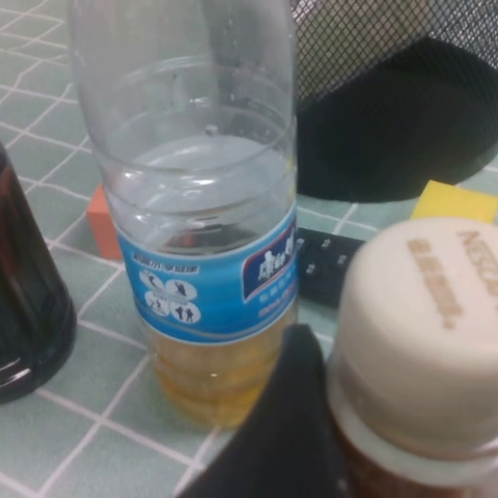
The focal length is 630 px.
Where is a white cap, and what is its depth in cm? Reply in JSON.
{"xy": [457, 310], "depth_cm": 7.9}
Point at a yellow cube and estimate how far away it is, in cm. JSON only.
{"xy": [442, 199], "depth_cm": 32.8}
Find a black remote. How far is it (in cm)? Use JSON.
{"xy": [325, 253], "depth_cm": 33.6}
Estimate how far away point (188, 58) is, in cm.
17.1
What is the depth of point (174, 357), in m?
0.25
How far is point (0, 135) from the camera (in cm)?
48.7
